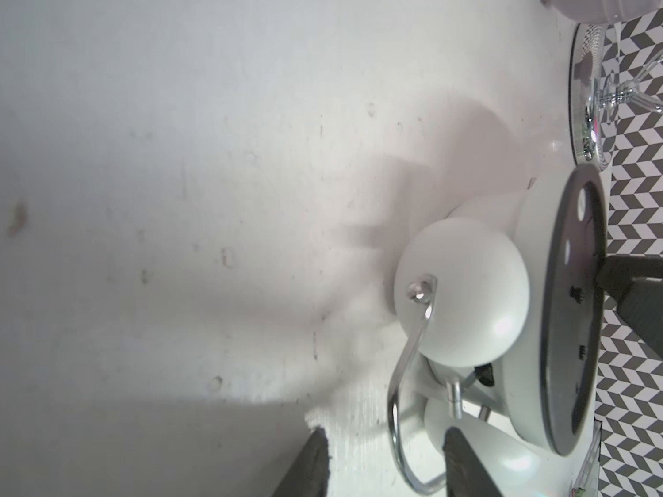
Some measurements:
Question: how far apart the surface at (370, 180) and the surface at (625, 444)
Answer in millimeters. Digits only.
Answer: 797

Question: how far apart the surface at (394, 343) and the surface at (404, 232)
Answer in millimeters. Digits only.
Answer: 45

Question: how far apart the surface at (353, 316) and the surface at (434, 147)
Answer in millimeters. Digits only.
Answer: 83

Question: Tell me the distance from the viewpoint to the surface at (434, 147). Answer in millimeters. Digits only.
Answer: 136

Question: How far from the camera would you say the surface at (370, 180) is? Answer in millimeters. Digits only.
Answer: 113

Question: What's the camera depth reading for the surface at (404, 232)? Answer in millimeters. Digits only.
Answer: 126

